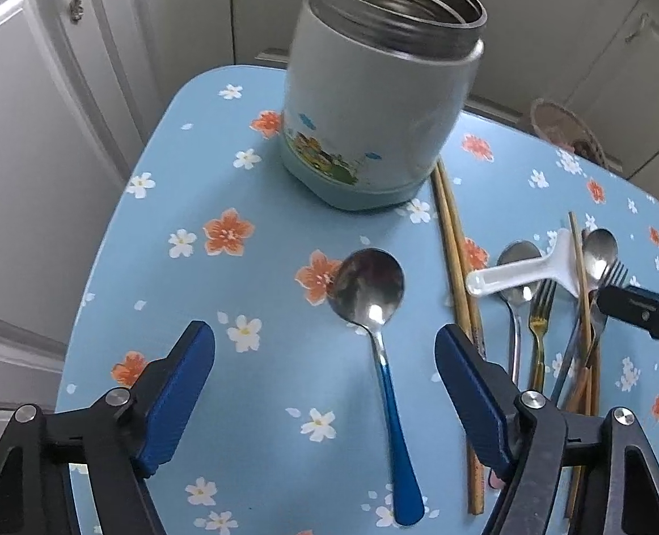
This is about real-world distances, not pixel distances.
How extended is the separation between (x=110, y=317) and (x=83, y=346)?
0.026m

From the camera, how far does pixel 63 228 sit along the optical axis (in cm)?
33.4

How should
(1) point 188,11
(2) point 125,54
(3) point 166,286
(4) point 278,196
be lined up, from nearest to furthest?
(3) point 166,286 < (4) point 278,196 < (2) point 125,54 < (1) point 188,11

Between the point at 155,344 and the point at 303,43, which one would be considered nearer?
the point at 303,43

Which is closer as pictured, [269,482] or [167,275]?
[269,482]

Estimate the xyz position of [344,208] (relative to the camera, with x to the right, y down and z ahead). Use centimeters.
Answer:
(0.9, -3.6, 21.4)

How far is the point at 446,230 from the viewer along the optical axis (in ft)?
0.719

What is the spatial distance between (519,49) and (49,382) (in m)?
1.108

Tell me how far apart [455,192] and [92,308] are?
254 mm

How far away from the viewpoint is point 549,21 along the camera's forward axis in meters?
0.529

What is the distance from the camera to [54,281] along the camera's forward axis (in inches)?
13.13

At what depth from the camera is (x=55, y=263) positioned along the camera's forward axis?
330mm

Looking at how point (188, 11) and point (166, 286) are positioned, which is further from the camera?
point (188, 11)

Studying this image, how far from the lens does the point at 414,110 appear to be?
0.465 ft

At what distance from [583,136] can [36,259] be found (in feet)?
3.843

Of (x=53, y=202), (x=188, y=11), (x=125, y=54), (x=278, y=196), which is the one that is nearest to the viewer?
(x=278, y=196)

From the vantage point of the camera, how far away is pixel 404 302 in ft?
0.666

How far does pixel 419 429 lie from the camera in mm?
177

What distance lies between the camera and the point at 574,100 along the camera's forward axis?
2.331ft

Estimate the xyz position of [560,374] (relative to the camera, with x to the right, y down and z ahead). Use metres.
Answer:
(0.160, 0.077, 0.197)

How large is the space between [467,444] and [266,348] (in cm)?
13.1

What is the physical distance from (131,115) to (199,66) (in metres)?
0.278

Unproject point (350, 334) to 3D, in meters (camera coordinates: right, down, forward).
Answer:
(0.011, 0.037, 0.192)
